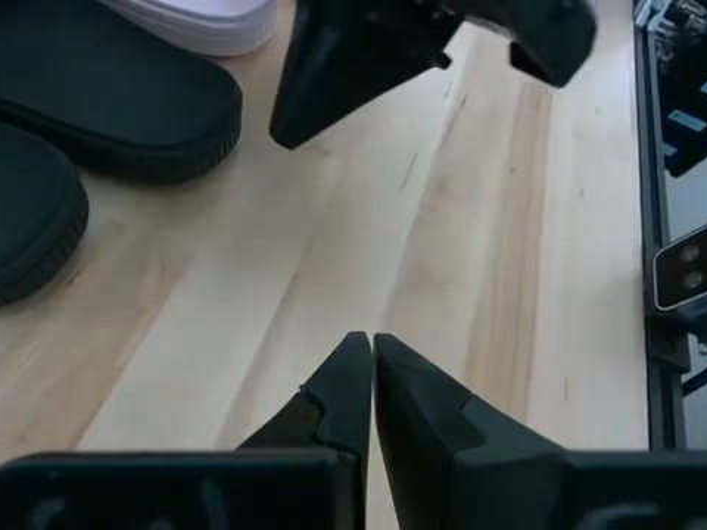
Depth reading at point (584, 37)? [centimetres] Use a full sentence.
The camera is separated from point (584, 37) by 14.4 cm.
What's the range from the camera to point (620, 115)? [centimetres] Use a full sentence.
Point (620, 115) is at a depth of 37.2 cm.
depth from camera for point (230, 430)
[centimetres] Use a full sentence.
The depth of point (230, 430) is 18.0 cm.
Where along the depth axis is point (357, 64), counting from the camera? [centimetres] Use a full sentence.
Along the camera's viewing axis, point (357, 64) is 19.4 cm out.
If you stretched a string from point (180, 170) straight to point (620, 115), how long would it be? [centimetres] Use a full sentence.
The vector from point (180, 170) to point (620, 115) has a length of 33.0 cm.
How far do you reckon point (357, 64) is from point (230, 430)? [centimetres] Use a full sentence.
The distance separating point (357, 64) and point (230, 430) is roughly 15.4 cm.
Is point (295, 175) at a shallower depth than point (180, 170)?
No.
